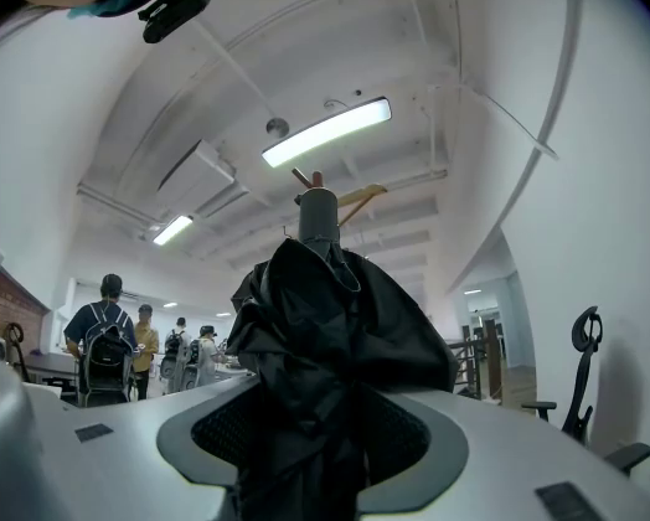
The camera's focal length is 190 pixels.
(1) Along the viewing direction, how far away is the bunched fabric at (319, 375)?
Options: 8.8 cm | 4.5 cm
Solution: 8.8 cm
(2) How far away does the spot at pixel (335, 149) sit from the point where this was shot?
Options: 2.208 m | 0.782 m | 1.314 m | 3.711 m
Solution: 2.208 m
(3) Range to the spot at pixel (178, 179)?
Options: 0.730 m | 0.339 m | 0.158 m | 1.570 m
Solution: 1.570 m
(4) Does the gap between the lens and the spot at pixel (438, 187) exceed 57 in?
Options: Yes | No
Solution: Yes
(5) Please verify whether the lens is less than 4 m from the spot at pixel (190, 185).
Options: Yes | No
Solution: Yes
